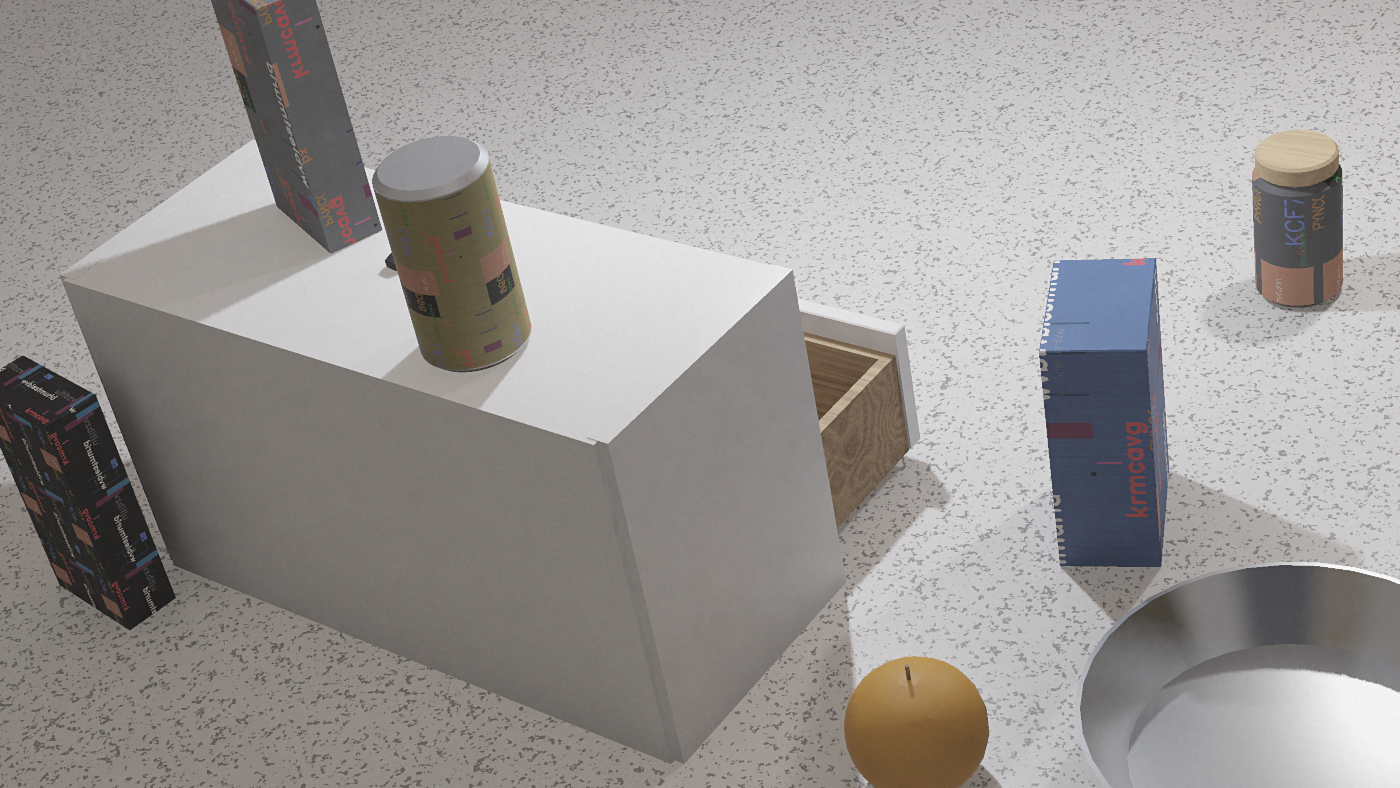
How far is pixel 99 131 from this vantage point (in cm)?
219.3

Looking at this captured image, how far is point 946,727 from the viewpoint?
1.266m

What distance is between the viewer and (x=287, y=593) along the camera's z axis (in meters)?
1.535

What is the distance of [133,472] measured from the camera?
171.4 centimetres

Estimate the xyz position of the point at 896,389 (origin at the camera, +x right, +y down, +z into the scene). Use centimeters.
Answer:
(13.1, -0.3, 152.0)

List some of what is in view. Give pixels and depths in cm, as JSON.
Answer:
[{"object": "box", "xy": [1105, 411], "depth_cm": 137.3}, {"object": "jar", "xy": [1298, 218], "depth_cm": 158.6}]

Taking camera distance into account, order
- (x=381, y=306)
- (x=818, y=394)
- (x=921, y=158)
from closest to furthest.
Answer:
(x=381, y=306)
(x=818, y=394)
(x=921, y=158)

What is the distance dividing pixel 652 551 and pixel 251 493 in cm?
33.2

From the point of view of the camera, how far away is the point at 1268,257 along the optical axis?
1619 millimetres

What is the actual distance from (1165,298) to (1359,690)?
1.415 ft

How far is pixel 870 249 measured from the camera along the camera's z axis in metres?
1.794

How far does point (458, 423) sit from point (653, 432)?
0.117m

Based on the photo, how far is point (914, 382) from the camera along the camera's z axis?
1.641 metres

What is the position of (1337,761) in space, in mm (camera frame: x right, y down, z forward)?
(356, 205, 1276)

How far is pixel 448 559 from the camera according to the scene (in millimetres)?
1386

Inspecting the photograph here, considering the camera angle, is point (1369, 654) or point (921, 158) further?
point (921, 158)

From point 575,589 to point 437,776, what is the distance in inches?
6.51

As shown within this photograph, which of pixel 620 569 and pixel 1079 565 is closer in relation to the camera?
pixel 620 569
